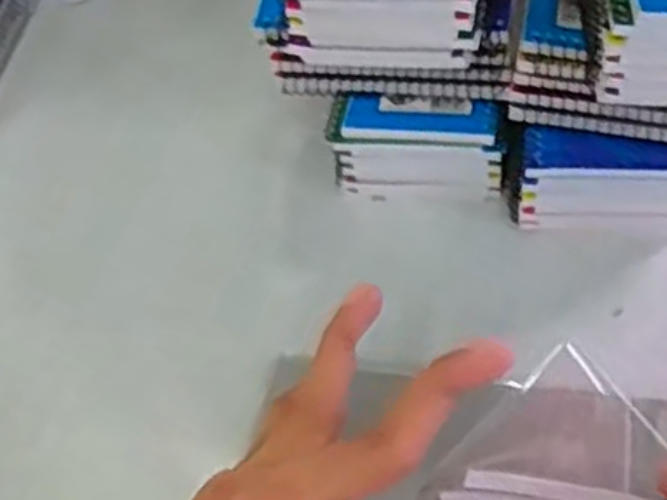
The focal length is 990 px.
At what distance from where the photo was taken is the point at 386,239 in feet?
1.778

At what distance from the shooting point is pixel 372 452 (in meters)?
0.298

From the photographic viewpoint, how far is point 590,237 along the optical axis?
0.523 m

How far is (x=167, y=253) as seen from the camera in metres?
0.548

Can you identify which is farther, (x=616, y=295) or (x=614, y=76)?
(x=616, y=295)

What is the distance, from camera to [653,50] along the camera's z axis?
403 millimetres

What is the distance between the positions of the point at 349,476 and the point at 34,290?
296 mm

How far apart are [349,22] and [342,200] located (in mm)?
132

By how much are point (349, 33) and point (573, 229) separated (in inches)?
6.51

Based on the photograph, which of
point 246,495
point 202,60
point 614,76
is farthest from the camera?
point 202,60

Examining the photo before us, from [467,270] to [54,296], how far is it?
215 millimetres

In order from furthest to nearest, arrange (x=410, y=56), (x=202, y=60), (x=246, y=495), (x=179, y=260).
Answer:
(x=202, y=60)
(x=179, y=260)
(x=410, y=56)
(x=246, y=495)

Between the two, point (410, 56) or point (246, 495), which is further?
point (410, 56)

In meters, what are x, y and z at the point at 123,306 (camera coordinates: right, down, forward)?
(-0.107, 0.028, 0.536)

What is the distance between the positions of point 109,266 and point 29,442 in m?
0.096

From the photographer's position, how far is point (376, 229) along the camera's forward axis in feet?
1.804

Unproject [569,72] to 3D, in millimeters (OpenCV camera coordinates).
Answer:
(115, -87, 470)

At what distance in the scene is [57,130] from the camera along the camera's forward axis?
0.609 m

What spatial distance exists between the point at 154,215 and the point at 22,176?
8.7cm

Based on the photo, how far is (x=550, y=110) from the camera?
0.494 meters

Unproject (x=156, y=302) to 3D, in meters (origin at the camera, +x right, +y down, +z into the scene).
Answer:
(-0.091, 0.026, 0.535)

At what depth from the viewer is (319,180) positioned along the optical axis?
0.577 metres
